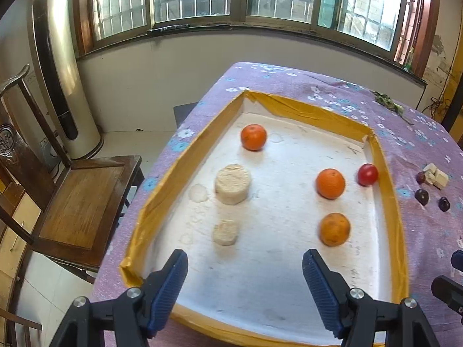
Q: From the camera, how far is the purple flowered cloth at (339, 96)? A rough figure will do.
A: 44 cm, roughly.
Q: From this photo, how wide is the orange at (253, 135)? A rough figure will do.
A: 3 cm or so.
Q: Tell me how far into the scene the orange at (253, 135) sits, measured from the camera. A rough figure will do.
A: It's roughly 24 cm from the lens.
